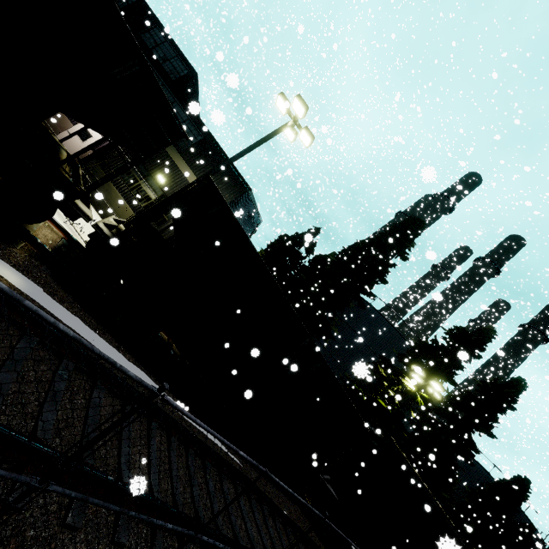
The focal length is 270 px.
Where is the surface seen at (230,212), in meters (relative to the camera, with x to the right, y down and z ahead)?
(-1.22, -1.71, 7.56)

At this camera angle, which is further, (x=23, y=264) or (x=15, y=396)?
(x=23, y=264)

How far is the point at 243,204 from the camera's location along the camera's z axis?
60.6 ft

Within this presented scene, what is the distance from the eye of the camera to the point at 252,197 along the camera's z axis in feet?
58.7

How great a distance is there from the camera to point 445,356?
19688mm

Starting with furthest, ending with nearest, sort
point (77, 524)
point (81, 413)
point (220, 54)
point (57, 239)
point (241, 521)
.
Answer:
point (57, 239)
point (241, 521)
point (220, 54)
point (81, 413)
point (77, 524)

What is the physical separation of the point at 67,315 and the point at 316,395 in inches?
332

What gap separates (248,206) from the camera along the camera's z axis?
1978 centimetres

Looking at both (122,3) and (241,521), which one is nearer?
(241,521)

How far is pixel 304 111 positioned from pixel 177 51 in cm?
1467

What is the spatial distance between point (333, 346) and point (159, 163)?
20173mm

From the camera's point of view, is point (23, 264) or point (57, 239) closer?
point (23, 264)

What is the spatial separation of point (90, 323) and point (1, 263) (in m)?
2.12

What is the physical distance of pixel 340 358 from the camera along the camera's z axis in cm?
2475

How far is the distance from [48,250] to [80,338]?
6.19 metres

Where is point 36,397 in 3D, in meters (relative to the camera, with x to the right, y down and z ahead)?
(-3.34, 1.73, 3.85)

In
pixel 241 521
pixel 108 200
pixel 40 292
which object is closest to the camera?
pixel 40 292

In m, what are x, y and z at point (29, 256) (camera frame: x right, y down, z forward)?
(-5.37, -0.39, 6.02)

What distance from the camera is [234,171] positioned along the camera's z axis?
16203 mm

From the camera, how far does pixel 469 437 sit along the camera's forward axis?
67.8ft

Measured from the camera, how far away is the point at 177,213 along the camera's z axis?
5102 mm

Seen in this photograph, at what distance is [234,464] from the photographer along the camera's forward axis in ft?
28.6

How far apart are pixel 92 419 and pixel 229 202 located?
13.5 meters
